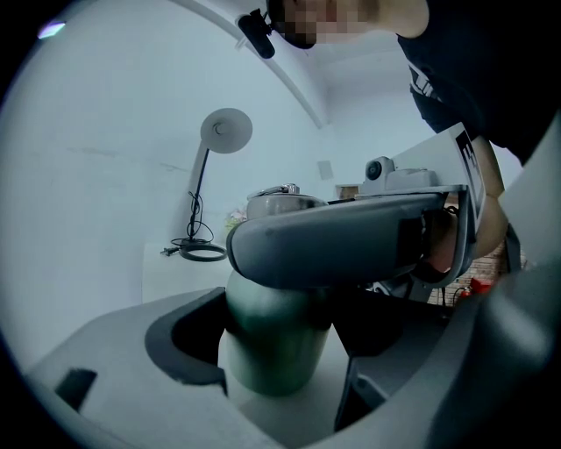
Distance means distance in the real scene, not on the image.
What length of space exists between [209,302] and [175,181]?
528 millimetres

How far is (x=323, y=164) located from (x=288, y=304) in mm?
1470

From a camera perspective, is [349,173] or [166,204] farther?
[349,173]

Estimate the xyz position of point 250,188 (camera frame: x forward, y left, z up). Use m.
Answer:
(0.693, 0.161, 0.191)

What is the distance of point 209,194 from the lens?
1.720 feet

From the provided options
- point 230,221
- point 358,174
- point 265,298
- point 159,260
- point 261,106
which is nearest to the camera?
point 265,298

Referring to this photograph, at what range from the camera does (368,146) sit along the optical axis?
3.676 feet

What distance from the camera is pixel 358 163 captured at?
119.6 cm

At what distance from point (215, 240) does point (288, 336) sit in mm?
560

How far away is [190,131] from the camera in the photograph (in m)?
0.424

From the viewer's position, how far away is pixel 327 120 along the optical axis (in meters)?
1.352

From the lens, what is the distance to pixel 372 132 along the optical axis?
1.078 meters

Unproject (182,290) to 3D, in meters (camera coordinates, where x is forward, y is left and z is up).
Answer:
(0.177, 0.161, -0.112)

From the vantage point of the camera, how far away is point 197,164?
46.9 centimetres

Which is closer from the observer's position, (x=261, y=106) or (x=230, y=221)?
(x=230, y=221)

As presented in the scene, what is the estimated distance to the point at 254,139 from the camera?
68.8 centimetres

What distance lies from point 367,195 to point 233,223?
0.442 metres

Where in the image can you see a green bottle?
(277, 347)
